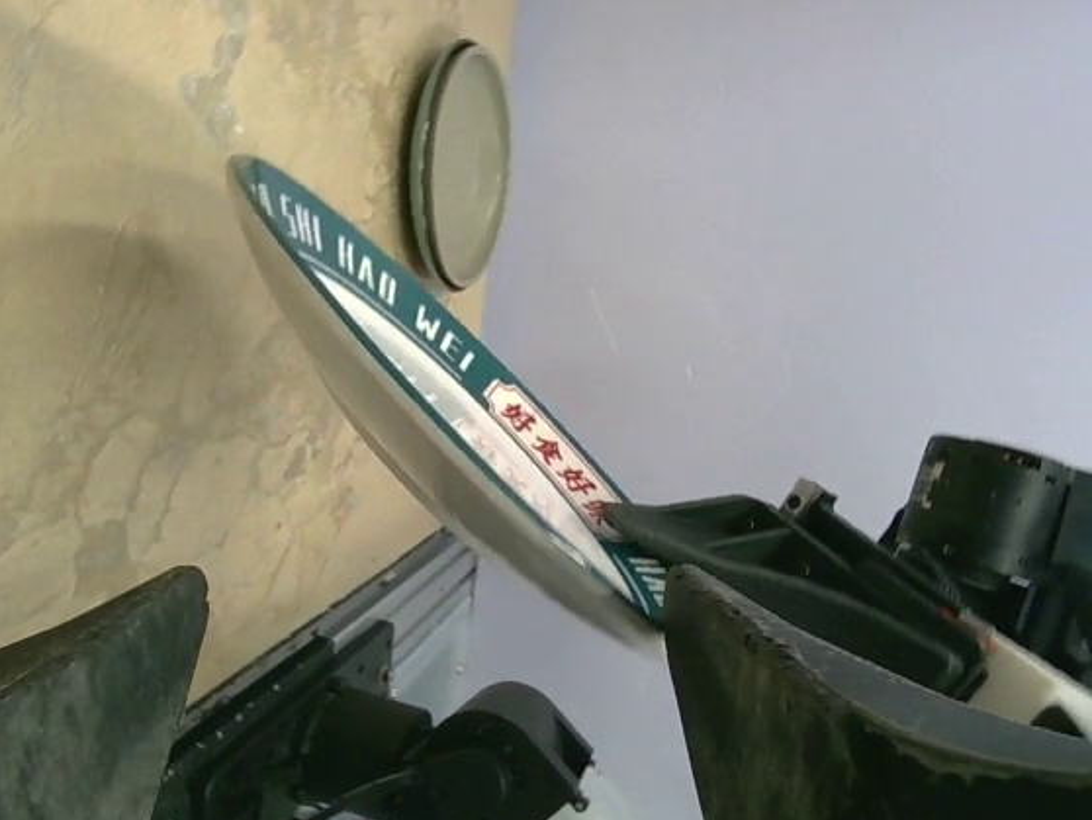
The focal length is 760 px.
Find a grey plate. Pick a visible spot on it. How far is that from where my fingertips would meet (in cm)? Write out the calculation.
Where the fingertips would meet: pixel (433, 585), depth ≈ 14.8 cm
Grey plate: pixel (458, 151), depth ≈ 47.4 cm
Ahead = object depth - fingertip depth = 47.4 - 14.8 = 32.6 cm
Right of the fingertips ≈ -0.2 cm
Down from the fingertips ≈ -21.5 cm
Straight-line distance = √(ahead² + right² + down²) = √(32.6² + (-0.2)² + (-21.5)²) = 39.1 cm
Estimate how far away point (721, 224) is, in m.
0.591
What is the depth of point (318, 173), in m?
0.355
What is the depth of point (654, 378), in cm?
63.0
